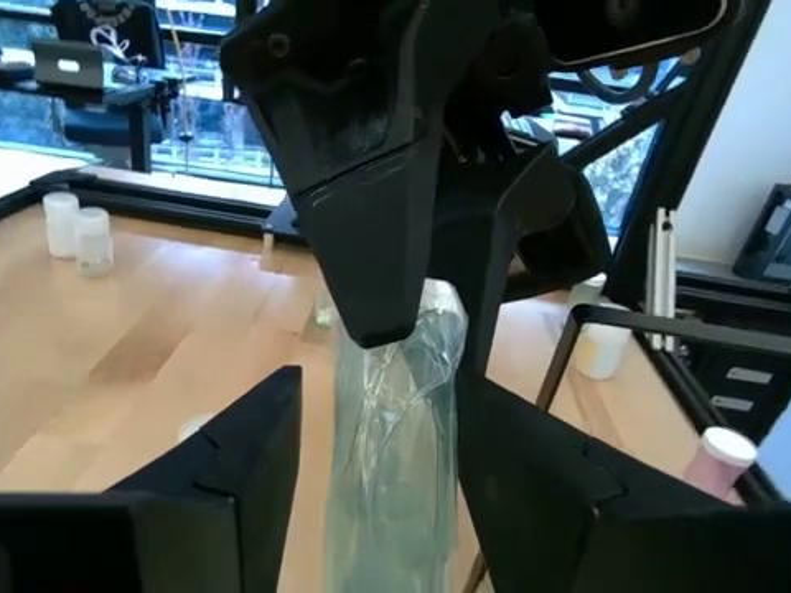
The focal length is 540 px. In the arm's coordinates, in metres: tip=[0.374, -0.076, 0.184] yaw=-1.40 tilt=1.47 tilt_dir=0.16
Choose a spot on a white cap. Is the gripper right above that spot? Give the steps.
White cap: at (727, 445)
Going straight down, the gripper lands at: (380, 394)
Error right in the image: about 0.246 m
Error up in the image: about 0.159 m, after correcting for the viewing angle (in raw pixels, the point is below the landing spot)
Image right, in the arm's axes = (cos(yaw), sin(yaw)) = (cos(-1.40), sin(-1.40)) = (0.170, -0.985)
Image up, in the arm's axes = (-sin(yaw), cos(yaw)) = (0.985, 0.170)
Move = error right * image right + error up * image up = 0.246 * (0.170, -0.985) + 0.159 * (0.985, 0.170) = (0.198, -0.215) m
New position = tip + move = (0.374, -0.076) + (0.198, -0.215) = (0.572, -0.291) m
Distance to move = sqrt(0.198^2 + (-0.215)^2) = 0.292 m
Lined up (within 0.02 m)? 0.292 >= 0.02, so no
